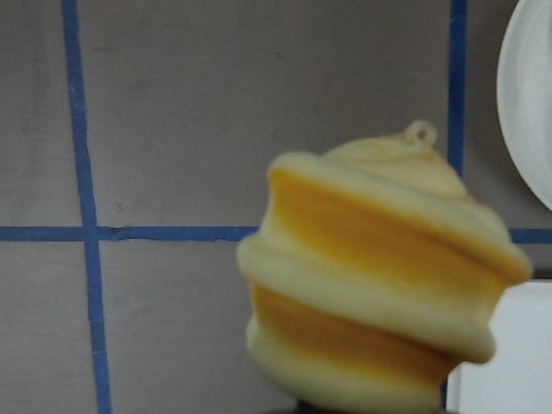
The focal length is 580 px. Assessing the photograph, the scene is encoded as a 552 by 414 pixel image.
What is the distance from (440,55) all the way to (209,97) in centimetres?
14.6

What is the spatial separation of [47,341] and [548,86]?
0.372 m

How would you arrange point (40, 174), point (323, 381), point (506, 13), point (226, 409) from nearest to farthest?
point (323, 381)
point (506, 13)
point (40, 174)
point (226, 409)

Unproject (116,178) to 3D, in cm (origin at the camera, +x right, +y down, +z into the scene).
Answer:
(-10.4, -1.9, 38.6)

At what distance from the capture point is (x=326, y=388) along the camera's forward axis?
12.8 cm

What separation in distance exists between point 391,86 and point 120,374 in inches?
10.64

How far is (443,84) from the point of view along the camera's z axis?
0.353 metres

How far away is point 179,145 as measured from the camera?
1.236ft

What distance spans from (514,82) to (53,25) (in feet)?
0.934

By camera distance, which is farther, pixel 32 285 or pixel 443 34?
pixel 32 285

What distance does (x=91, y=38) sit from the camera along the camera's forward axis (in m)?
0.365

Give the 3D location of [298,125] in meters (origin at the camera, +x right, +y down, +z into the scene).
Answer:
(0.014, -0.052, 0.367)

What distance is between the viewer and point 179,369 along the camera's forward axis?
1.364 ft

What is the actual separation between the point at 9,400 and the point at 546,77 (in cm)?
42.4

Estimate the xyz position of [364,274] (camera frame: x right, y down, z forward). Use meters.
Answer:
(0.019, 0.015, 0.127)

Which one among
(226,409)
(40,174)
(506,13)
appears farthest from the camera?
(226,409)

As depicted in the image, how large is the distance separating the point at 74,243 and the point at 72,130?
0.076 m

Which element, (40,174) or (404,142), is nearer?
(404,142)

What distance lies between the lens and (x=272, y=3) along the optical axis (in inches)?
13.79

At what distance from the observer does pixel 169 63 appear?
14.35 inches

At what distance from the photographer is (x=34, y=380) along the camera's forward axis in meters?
0.427

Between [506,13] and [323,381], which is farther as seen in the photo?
[506,13]

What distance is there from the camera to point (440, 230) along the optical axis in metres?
0.127
